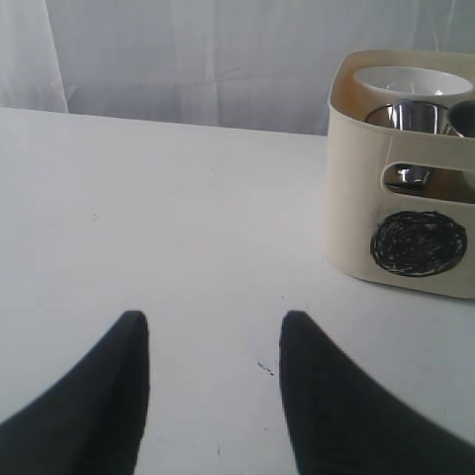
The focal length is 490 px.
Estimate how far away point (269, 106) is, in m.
0.82
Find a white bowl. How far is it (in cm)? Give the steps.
Pixel: (382, 84)
Edges: (359, 92), (468, 80)
Span in the image = √((468 - 359)² + (92 - 80)²) = 110 px
Real span ≈ 13.3 cm
Distance from the camera = focal length × real span / span in the image = 490 × 13.3 / 110 = 59.2 cm
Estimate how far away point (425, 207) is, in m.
0.40
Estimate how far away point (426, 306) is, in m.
0.42
